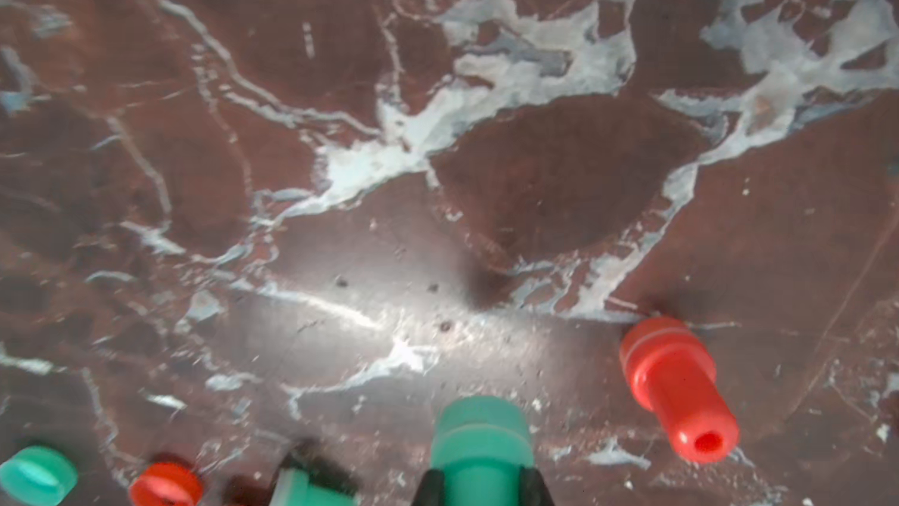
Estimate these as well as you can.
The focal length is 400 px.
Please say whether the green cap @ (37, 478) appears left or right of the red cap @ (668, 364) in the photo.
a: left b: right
a
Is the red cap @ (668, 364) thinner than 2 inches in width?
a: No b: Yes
b
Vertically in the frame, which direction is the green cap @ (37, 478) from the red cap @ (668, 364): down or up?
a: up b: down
b
